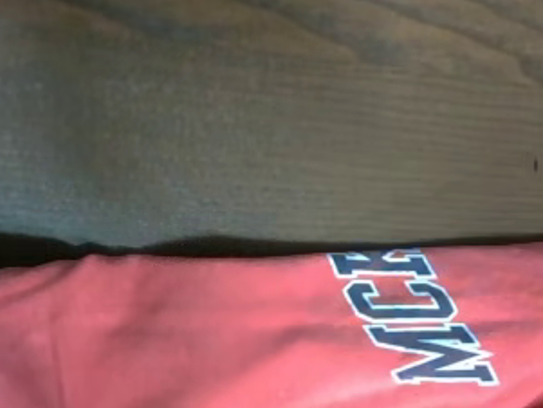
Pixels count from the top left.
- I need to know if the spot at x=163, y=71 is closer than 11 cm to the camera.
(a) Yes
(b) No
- b
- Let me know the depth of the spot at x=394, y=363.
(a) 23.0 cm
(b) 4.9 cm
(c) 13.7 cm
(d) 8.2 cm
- a
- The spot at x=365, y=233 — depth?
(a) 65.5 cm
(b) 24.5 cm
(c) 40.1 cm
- b
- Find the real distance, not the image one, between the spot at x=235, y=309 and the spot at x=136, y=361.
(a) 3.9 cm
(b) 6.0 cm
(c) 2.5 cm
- a
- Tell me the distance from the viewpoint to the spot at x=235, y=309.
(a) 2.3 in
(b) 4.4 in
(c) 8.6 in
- c
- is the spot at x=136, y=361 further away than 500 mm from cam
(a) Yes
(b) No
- b
